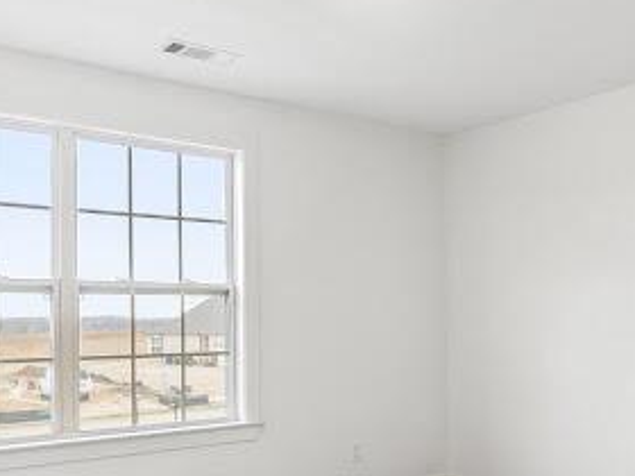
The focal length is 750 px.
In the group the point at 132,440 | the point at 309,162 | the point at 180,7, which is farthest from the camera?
the point at 309,162

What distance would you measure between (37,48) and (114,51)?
0.36m

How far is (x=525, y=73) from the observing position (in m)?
4.09

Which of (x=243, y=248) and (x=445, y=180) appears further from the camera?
(x=445, y=180)

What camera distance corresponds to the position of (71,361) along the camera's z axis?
401 cm

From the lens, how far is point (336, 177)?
4.95 meters

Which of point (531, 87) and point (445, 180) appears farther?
point (445, 180)

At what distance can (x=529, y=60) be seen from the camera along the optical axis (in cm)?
388

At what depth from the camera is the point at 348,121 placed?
16.6ft

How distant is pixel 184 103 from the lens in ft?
14.6

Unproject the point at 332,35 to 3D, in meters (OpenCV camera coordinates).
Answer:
(0.09, -0.94, 3.65)

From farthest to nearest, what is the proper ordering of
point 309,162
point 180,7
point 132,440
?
point 309,162, point 132,440, point 180,7

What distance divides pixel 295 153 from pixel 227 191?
0.51 metres

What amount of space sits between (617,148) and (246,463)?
2.88 metres

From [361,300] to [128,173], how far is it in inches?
65.0

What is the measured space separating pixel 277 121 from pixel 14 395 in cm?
215

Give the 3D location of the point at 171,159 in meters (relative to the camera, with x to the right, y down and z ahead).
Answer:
(-0.81, -0.43, 4.49)

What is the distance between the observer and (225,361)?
4.52m

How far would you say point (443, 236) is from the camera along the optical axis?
5.44 m

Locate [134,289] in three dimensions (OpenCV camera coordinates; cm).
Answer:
(-98, 29, 423)

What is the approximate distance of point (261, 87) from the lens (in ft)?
14.6

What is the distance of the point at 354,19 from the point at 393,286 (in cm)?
215

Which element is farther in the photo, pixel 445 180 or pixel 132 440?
pixel 445 180
